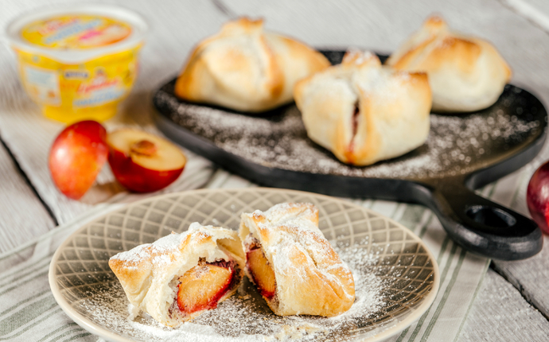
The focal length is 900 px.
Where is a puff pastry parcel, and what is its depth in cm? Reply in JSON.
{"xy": [247, 68], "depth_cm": 62.0}
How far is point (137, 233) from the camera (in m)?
0.48
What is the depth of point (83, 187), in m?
0.54
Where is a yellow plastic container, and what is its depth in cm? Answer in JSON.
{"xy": [77, 59], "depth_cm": 59.1}
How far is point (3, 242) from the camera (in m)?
0.51
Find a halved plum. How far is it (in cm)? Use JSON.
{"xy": [203, 287], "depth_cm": 44.0}
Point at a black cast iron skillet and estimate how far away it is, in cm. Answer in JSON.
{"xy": [395, 178], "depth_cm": 54.6}
